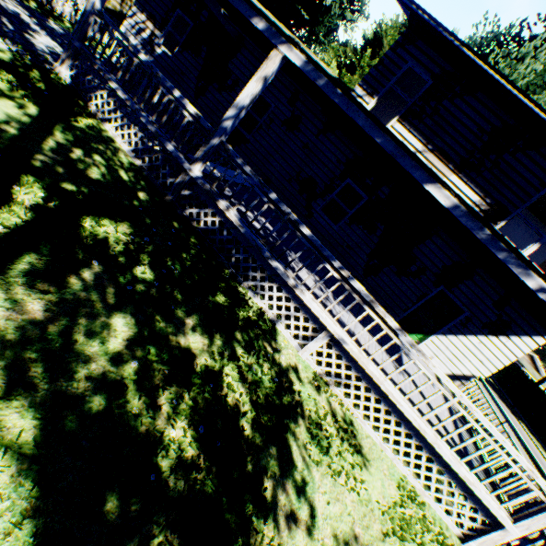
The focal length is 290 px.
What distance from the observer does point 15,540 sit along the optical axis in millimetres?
2127

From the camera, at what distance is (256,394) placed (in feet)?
16.0

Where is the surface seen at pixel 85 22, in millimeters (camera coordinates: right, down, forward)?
(-4868, -6489, 7398)

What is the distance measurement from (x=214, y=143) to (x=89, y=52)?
458cm

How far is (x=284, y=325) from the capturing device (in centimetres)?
729

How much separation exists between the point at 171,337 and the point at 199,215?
179 inches

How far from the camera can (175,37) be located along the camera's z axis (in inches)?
482

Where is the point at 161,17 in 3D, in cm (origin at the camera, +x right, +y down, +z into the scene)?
(-470, -1075, 1204)

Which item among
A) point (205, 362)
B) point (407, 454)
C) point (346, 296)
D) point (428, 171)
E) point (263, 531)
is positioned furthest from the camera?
point (346, 296)

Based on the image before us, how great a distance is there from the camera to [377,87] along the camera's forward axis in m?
9.80

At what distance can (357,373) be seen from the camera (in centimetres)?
648

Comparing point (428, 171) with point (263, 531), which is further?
point (428, 171)

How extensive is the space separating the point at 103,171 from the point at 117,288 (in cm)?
335

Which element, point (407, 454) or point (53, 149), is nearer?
point (53, 149)

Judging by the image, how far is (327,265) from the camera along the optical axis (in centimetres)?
633

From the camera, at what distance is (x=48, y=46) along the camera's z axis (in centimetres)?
886

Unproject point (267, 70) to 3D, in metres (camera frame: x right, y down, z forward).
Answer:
(-0.12, -4.25, 6.04)

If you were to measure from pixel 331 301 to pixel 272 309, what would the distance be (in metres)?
1.61

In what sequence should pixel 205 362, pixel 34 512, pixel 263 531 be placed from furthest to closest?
pixel 205 362
pixel 263 531
pixel 34 512

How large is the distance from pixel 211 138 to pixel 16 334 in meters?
5.40

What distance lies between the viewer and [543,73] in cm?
1651

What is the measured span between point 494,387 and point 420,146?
104 ft

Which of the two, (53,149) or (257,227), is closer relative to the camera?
(53,149)
